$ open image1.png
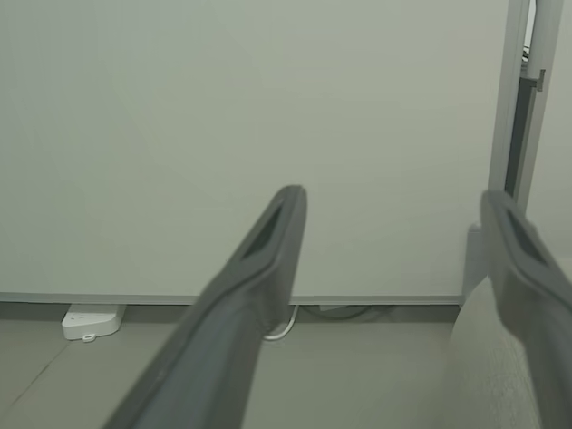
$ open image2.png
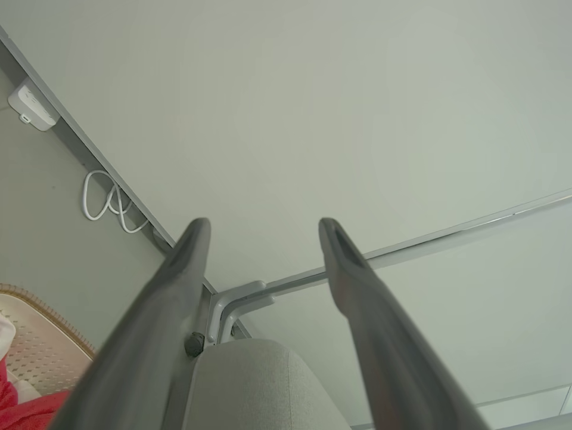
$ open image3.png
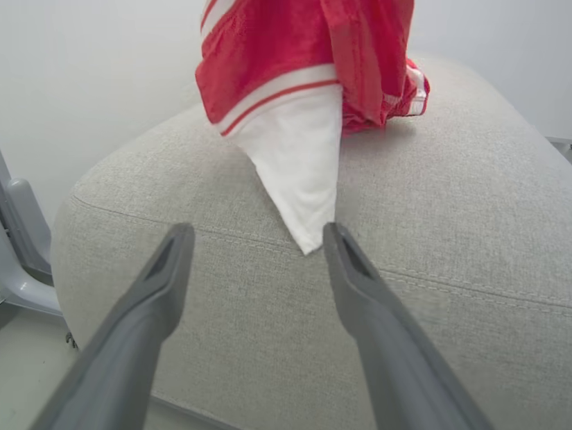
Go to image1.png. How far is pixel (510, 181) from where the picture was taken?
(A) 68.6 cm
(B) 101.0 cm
(A)
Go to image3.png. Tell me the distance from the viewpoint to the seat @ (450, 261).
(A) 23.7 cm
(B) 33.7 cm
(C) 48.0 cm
(A)
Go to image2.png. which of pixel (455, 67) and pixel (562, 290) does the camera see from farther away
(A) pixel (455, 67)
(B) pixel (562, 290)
(B)
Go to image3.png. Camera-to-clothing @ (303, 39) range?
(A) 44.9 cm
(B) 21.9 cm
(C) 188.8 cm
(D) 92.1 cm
(B)
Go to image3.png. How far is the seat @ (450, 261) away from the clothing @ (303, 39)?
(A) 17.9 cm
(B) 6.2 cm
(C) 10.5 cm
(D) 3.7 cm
(A)
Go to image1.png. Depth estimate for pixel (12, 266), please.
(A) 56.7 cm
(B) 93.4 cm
(B)
